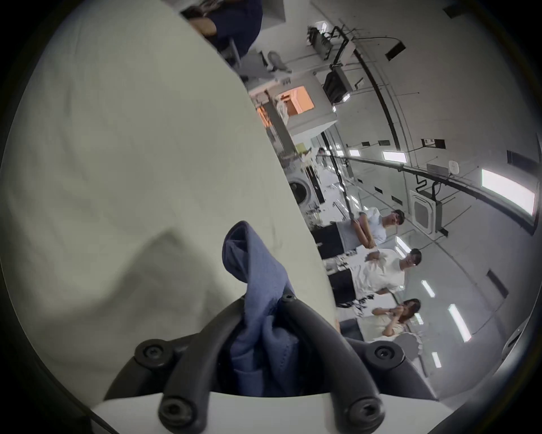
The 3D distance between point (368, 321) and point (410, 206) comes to 762.8 centimeters.
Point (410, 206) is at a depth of 589.8 centimeters.
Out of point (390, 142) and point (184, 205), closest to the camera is point (184, 205).
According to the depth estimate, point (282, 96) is 561.9 centimeters from the camera.
